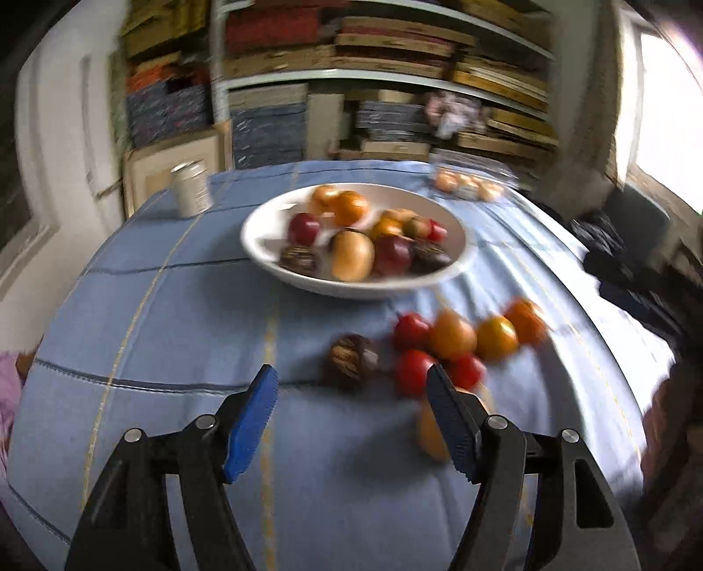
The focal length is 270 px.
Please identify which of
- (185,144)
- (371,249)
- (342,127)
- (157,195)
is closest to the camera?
(371,249)

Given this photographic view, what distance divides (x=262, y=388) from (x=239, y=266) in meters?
0.22

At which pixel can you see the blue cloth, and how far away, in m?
(175,330), 0.209 m

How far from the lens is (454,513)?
114mm

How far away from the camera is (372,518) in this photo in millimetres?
115

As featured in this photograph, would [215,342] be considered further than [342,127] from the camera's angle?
No

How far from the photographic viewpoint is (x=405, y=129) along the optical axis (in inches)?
45.77

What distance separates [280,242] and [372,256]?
122mm

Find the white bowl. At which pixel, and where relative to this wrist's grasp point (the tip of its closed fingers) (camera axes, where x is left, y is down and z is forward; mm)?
[263,219], offset (108, -131, 176)

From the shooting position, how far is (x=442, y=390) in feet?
0.30

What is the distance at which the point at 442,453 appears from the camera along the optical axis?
0.13 meters

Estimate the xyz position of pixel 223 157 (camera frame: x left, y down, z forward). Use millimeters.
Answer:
(619, -676, 1057)

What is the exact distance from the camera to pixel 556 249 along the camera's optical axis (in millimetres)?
348

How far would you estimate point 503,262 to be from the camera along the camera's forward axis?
306 mm

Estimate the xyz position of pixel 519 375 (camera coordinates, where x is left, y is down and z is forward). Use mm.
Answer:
(-137, 63, 187)

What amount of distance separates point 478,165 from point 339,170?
29.7 centimetres

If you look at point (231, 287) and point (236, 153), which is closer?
point (231, 287)

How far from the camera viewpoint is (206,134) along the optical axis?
97.2cm

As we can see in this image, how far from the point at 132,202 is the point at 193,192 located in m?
1.20
